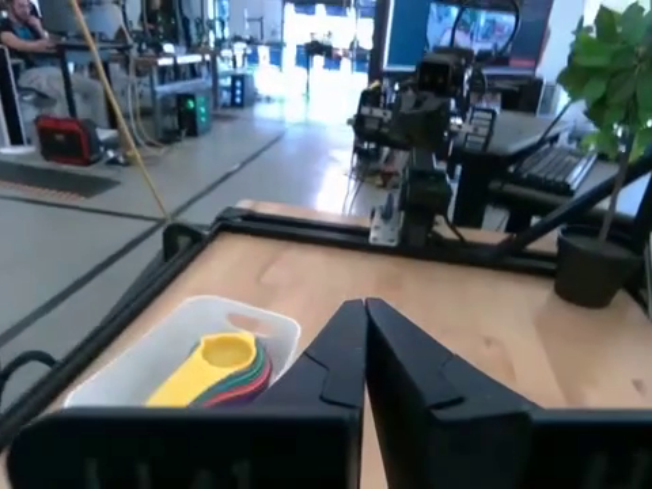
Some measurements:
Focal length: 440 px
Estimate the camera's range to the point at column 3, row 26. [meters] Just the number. 3.71
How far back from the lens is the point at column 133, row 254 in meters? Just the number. 2.42
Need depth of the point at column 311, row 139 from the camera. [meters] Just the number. 4.98
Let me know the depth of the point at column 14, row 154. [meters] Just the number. 3.90
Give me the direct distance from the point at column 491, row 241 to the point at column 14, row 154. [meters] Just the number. 4.44
